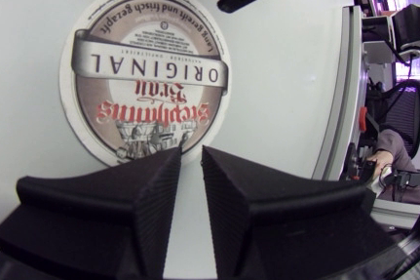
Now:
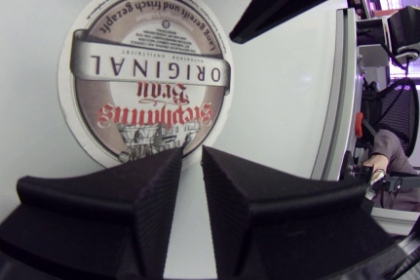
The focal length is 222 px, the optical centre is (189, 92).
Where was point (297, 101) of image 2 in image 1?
[302, 95]
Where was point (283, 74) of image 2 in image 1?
[288, 67]
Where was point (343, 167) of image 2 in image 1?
[346, 161]
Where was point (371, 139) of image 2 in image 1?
[375, 134]
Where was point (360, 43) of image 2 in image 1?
[364, 40]
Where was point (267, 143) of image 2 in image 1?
[272, 133]
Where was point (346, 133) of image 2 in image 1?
[349, 128]
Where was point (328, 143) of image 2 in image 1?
[332, 138]
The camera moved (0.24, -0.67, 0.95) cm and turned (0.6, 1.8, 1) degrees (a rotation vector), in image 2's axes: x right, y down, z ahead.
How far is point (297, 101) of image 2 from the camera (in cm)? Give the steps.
Match in image 1: (302, 95)
Lens distortion: too large to triangulate
Depth by eye ≈ 20.8 cm
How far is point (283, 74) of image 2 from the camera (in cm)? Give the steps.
Match in image 1: (288, 67)
Lens distortion: too large to triangulate
Depth by eye ≈ 18.9 cm
